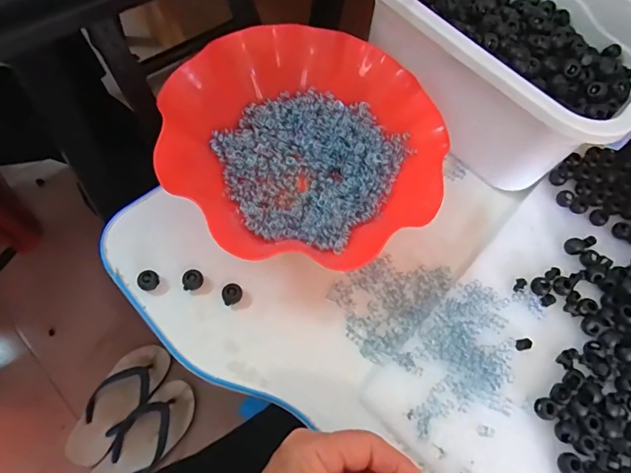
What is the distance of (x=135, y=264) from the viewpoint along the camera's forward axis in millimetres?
357

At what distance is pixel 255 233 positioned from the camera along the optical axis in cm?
35.2

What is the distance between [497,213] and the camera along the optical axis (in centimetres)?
42.4

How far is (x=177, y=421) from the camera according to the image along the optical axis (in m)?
0.875

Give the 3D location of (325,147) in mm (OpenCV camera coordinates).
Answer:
(9, -81, 410)

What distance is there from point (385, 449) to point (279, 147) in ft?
0.864

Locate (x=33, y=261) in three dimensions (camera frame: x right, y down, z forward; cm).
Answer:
(-61.4, 5.5, 99.0)

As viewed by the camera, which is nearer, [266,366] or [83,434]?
[266,366]

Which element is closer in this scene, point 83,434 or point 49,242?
point 83,434

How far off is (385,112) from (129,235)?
24.7cm

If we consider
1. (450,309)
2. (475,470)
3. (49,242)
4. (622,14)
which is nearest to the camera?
(475,470)

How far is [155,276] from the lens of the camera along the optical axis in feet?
1.146

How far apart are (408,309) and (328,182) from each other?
128 millimetres

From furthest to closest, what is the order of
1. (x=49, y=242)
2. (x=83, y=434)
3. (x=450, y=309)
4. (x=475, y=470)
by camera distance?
(x=49, y=242) → (x=83, y=434) → (x=450, y=309) → (x=475, y=470)

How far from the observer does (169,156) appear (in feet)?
1.123

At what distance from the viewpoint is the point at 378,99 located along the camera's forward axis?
0.416 metres

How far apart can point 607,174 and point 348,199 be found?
0.853 feet

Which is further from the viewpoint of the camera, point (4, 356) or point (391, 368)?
point (4, 356)

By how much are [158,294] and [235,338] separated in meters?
0.070

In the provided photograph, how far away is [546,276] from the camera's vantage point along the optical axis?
386 millimetres

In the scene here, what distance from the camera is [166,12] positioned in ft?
3.915

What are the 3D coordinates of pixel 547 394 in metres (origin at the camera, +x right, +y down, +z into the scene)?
(0.175, 0.120, 0.344)

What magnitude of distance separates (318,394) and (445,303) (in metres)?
0.124
